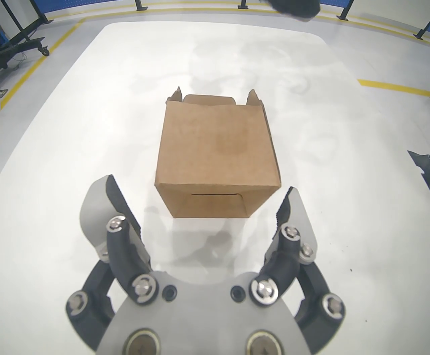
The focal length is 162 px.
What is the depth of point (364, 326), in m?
0.125
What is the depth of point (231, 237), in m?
0.160
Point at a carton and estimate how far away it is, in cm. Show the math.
Pixel: (216, 157)
Edge pixels: (158, 153), (275, 153)
Size in pixels = 275 - 158 = 117 px
Actual size ≈ 7.8 cm
Depth = focal length * actual size / size in pixels = 162 * 7.8 / 117 = 10.8 cm
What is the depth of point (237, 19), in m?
1.873
